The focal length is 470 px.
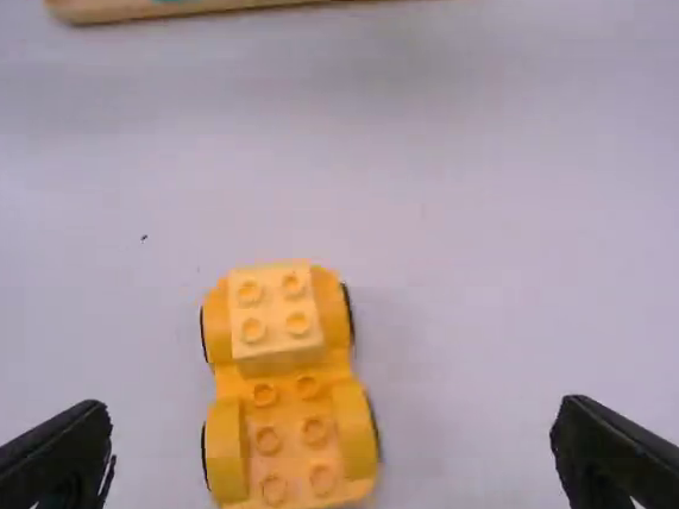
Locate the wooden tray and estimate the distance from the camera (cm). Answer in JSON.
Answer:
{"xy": [249, 2], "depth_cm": 37.3}

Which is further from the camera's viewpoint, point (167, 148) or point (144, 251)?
point (167, 148)

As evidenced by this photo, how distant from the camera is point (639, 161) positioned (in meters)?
0.279

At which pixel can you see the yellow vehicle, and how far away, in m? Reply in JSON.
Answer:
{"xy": [289, 428], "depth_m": 0.163}

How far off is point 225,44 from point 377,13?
0.417ft

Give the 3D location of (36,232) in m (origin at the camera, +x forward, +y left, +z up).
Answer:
(0.243, 0.161, 0.012)

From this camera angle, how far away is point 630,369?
20.1 cm

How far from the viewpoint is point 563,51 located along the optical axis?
349 mm

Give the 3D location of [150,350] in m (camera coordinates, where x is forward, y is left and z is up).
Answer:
(0.204, 0.084, -0.042)

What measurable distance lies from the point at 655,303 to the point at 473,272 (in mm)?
85

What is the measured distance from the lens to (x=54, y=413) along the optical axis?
0.187m

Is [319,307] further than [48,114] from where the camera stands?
No

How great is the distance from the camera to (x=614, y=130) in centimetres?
29.5

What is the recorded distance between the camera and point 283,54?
1.129 ft

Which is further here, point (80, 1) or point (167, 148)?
point (80, 1)

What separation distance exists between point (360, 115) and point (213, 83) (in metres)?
0.108

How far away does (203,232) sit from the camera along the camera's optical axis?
244 millimetres

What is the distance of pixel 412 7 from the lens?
15.25 inches

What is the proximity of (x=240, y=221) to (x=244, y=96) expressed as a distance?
0.364 ft
